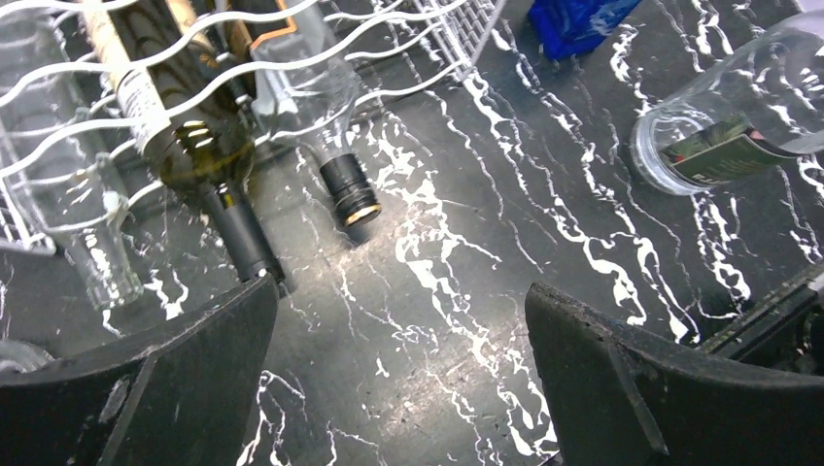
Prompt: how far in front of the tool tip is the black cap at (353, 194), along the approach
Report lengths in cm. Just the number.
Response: 12.7

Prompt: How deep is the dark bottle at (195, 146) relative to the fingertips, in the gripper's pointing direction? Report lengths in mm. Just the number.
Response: 144

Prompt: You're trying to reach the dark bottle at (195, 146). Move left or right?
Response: left

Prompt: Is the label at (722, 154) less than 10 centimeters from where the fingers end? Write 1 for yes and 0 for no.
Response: 0

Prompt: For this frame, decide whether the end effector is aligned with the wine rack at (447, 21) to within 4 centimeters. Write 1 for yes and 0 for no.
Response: 0

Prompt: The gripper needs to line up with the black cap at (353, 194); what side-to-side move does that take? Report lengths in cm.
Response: left by 3.3

